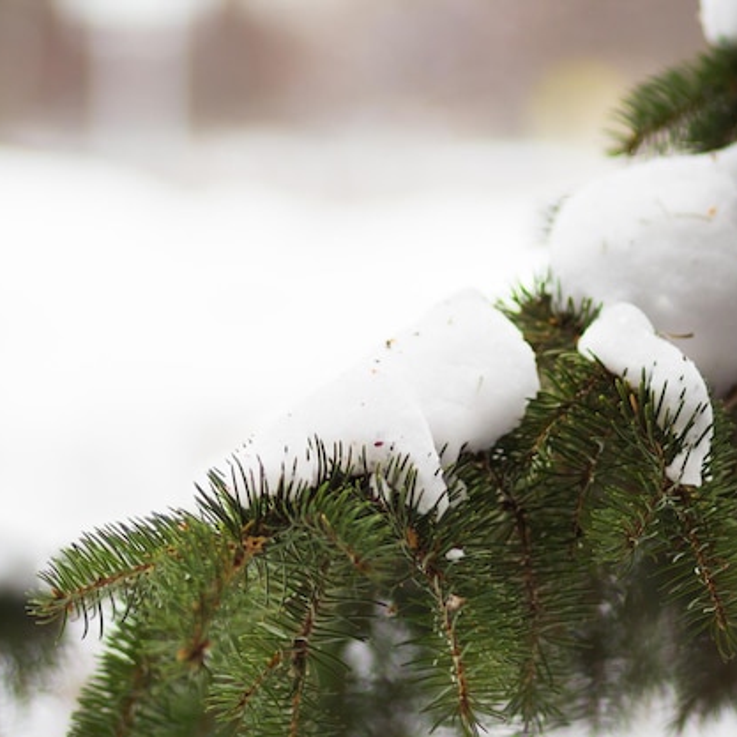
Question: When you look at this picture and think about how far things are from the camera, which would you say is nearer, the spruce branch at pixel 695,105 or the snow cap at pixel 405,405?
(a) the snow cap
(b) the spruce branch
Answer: a

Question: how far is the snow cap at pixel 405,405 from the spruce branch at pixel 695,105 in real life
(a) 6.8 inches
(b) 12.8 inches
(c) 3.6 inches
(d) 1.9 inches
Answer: b

